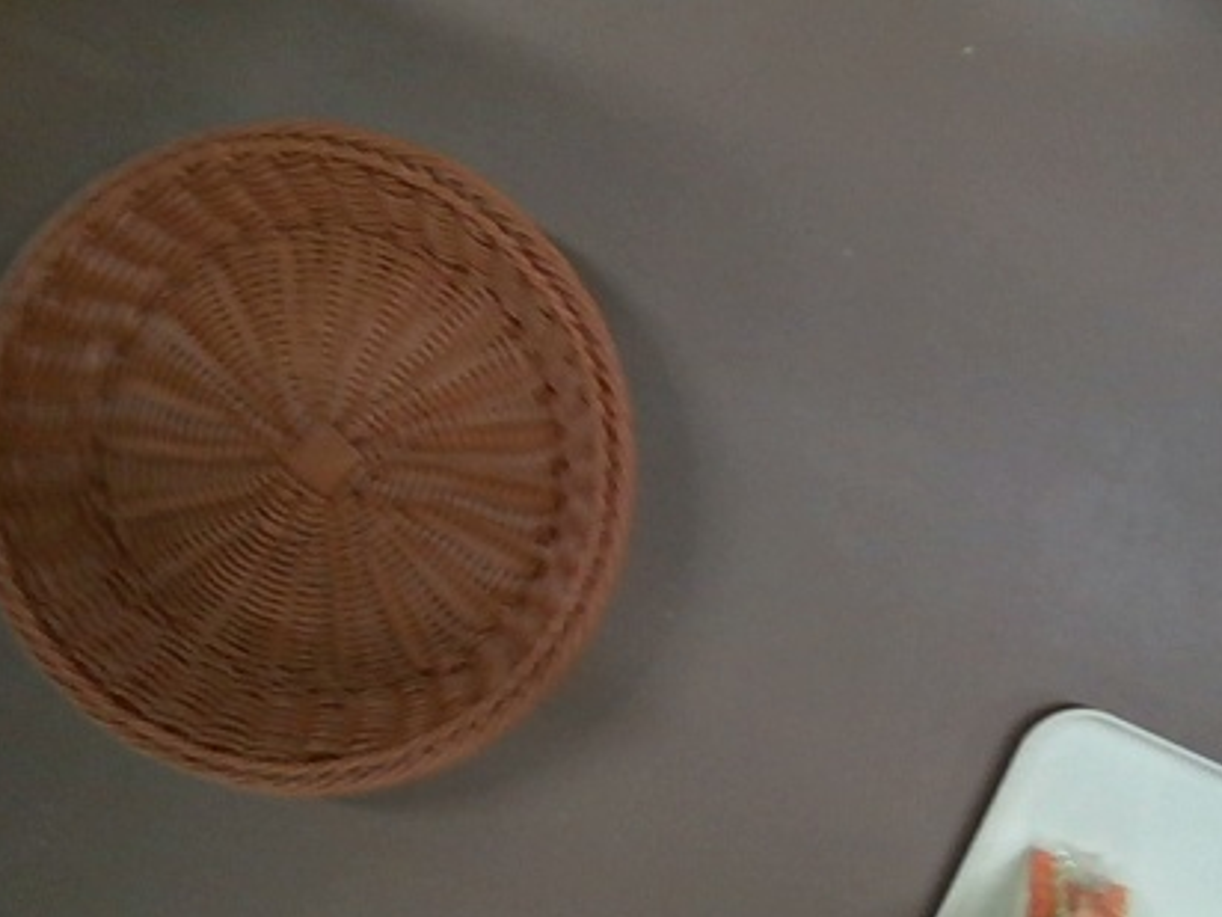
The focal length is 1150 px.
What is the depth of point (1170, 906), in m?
0.59
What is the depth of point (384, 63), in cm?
54.5
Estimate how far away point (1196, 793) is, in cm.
58.5
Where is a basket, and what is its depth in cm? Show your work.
Location: (301, 416)
Edges: (298, 126), (298, 793)
Span in pixels = 793 - 126 = 667 px
Real span: about 29.1 cm
Distance = focal length * real span / span in pixels = 1150 * 29.1 / 667 = 50.2 cm
